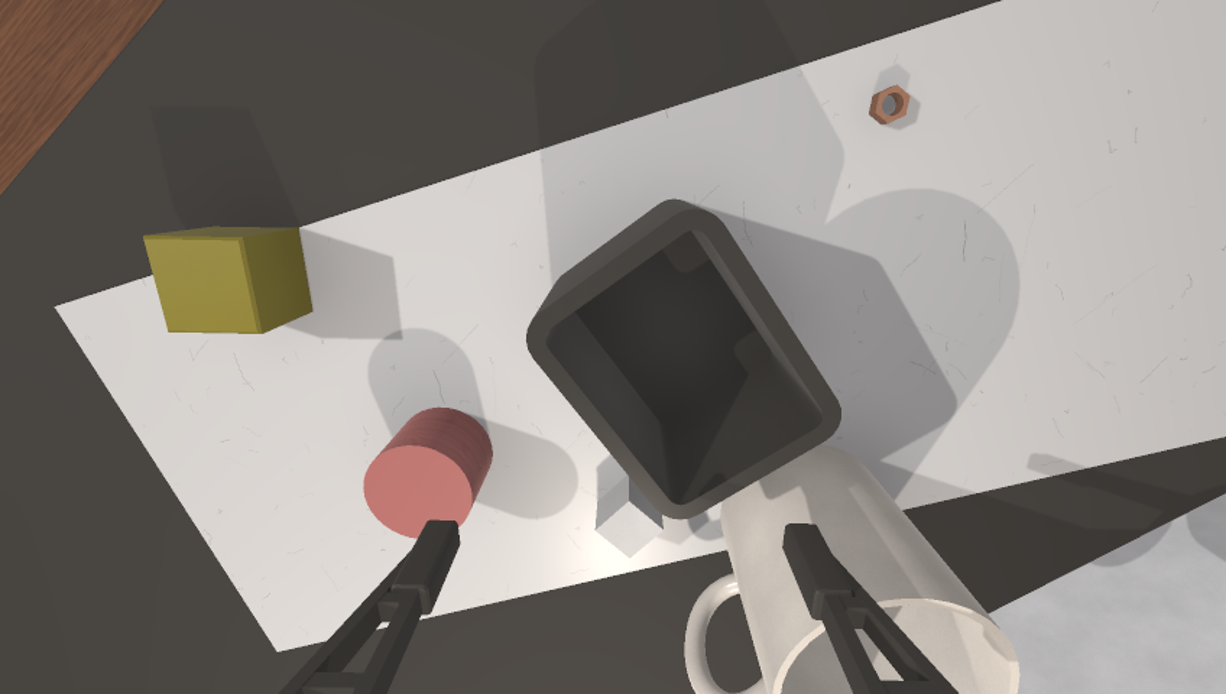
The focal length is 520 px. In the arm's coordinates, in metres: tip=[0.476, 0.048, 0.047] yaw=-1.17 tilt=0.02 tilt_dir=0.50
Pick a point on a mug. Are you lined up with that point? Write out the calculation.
Mug: pixel (873, 561)
Spot straight below the gripper: (621, 360)
Offset right in the image: about 0.093 m
Offset up in the image: about -0.048 m
Image right, in the arm's axes = (cos(yaw), sin(yaw)) = (cos(-1.17), sin(-1.17)) = (0.390, -0.921)
Image up, in the arm's axes = (-sin(yaw), cos(yaw)) = (0.921, 0.390)
Move = offset right * image right + offset up * image up = 0.093 * (0.390, -0.921) + (-0.048) * (0.921, 0.390) = (-0.008, -0.104) m
New position = tip + move = (0.476, 0.048) + (-0.008, -0.104) = (0.468, -0.056) m
Distance to move = sqrt((-0.008)^2 + (-0.104)^2) = 0.104 m
Lined up (within 0.02 m)? 0.104 >= 0.02, so no
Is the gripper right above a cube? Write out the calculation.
Cube: pixel (628, 518)
Spot straight below the gripper: (621, 360)
Offset right in the image: about 0.003 m
Offset up in the image: about -0.077 m
Image right, in the arm's axes = (cos(yaw), sin(yaw)) = (cos(-1.17), sin(-1.17)) = (0.390, -0.921)
Image up, in the arm's axes = (-sin(yaw), cos(yaw)) = (0.921, 0.390)
Move = offset right * image right + offset up * image up = 0.003 * (0.390, -0.921) + (-0.077) * (0.921, 0.390) = (-0.070, -0.033) m
New position = tip + move = (0.476, 0.048) + (-0.070, -0.033) = (0.406, 0.015) m
Distance to move = sqrt((-0.070)^2 + (-0.033)^2) = 0.077 m
Lined up (within 0.02 m)? 0.077 >= 0.02, so no
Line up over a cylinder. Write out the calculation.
Cylinder: pixel (428, 472)
Spot straight below the gripper: (621, 360)
Offset right in the image: about -0.088 m
Offset up in the image: about -0.041 m
Image right, in the arm's axes = (cos(yaw), sin(yaw)) = (cos(-1.17), sin(-1.17)) = (0.390, -0.921)
Image up, in the arm's axes = (-sin(yaw), cos(yaw)) = (0.921, 0.390)
Move = offset right * image right + offset up * image up = -0.088 * (0.390, -0.921) + (-0.041) * (0.921, 0.390) = (-0.072, 0.065) m
New position = tip + move = (0.476, 0.048) + (-0.072, 0.065) = (0.404, 0.113) m
Distance to move = sqrt((-0.072)^2 + 0.065^2) = 0.097 m
Lined up to begin with (within 0.02 m)? 0.097 >= 0.02, so no
